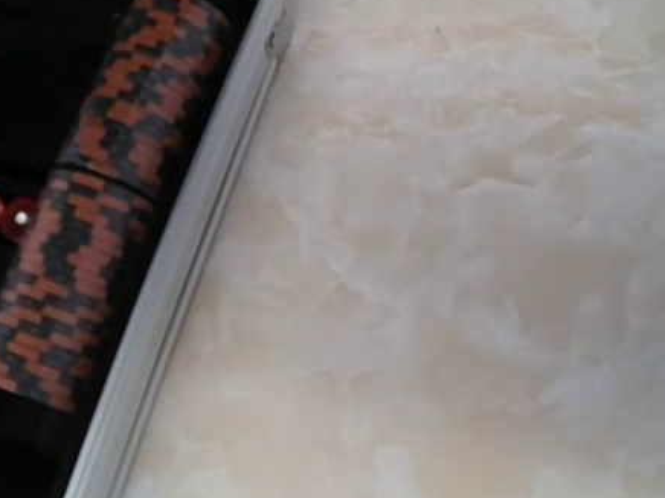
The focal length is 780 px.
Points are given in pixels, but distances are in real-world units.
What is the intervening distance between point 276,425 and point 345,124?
10.7 cm

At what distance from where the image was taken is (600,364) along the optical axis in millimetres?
235

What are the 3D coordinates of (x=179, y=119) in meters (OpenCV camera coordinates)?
(-0.049, -0.041, 0.244)

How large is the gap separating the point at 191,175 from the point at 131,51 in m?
0.047

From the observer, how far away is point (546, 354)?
23.9 centimetres

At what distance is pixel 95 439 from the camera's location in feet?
0.713

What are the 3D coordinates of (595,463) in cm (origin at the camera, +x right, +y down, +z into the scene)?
(8.0, 6.6, 22.6)

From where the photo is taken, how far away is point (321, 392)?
245 mm

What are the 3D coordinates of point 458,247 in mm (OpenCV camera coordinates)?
(41, 0, 254)

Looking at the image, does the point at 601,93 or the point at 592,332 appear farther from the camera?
the point at 601,93

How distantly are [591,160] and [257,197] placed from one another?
11.6 centimetres

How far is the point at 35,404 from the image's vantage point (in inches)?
9.81

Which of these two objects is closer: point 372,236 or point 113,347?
point 113,347

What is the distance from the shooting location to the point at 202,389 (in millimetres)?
251

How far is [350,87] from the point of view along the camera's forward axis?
0.278 metres

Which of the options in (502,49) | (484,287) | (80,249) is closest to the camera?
(80,249)

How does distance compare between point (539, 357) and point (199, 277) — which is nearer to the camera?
point (539, 357)

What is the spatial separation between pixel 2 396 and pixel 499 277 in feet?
0.553

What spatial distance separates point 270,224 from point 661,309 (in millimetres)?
132

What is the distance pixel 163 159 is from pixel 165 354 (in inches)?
2.48

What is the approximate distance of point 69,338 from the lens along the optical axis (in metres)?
0.221

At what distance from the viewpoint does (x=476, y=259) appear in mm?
252

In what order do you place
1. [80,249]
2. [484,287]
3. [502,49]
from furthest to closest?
[502,49] → [484,287] → [80,249]
